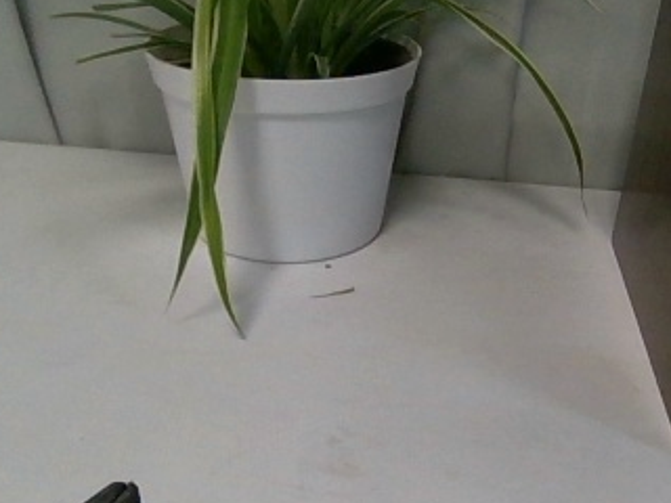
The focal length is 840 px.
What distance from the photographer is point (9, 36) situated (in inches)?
28.49

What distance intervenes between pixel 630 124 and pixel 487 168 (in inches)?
4.72

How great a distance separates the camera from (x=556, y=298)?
0.55 m

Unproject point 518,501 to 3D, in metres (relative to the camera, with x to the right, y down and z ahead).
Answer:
(0.085, 0.116, 0.372)

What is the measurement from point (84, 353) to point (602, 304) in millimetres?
323

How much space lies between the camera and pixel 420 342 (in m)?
0.50

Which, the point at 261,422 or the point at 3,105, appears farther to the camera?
the point at 3,105

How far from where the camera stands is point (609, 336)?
0.50 meters

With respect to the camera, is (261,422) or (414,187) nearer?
(261,422)

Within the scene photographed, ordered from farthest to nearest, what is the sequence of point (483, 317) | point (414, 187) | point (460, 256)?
point (414, 187) → point (460, 256) → point (483, 317)

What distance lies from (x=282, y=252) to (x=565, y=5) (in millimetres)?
281

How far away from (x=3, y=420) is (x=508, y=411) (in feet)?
0.85

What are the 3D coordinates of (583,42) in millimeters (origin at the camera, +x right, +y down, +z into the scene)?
(188, -157, 642)

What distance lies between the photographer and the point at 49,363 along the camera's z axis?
1.557 feet

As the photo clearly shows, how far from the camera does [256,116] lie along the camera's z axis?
514 mm

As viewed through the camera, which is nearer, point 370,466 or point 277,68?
point 370,466

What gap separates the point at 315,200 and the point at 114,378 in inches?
6.94

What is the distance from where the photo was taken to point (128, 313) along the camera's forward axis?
0.52 metres

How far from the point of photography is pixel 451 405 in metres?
0.44

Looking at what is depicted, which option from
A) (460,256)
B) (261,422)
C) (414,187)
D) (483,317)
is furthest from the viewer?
(414,187)

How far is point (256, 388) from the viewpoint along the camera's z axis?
17.86 inches

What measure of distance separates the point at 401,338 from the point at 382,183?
0.472 feet

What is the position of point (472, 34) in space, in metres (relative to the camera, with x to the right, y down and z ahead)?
(0.105, -0.162, 0.648)
